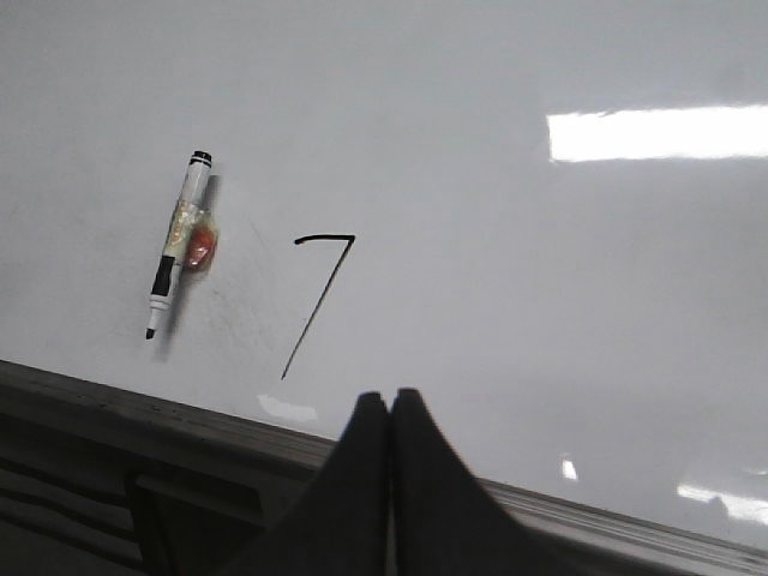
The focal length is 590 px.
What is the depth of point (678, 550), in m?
0.266
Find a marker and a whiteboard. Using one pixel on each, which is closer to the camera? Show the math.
Marker: pixel (198, 171), depth ≈ 42.1 cm
Whiteboard: pixel (571, 309), depth ≈ 31.5 cm
Compare the depths: 31.5 < 42.1
Closer: whiteboard
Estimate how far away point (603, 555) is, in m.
0.278
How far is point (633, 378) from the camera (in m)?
0.294
